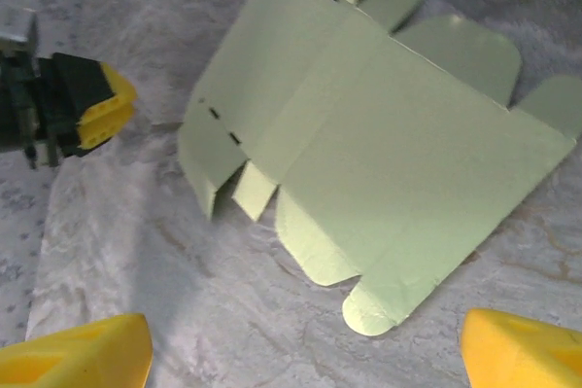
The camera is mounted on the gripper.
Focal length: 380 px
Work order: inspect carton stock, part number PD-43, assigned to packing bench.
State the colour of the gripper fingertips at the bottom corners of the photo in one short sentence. The gripper fingertips are yellow.
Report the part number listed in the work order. PD-43
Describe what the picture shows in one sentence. A flattened, pale green cardboard box lies on a grey marbled surface, with yellow gripper fingertips at the bottom corners and another black and yellow gripper part at the left.
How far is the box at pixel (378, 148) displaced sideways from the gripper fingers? right 2.2 inches
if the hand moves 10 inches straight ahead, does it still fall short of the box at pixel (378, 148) no
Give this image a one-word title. Unfolded
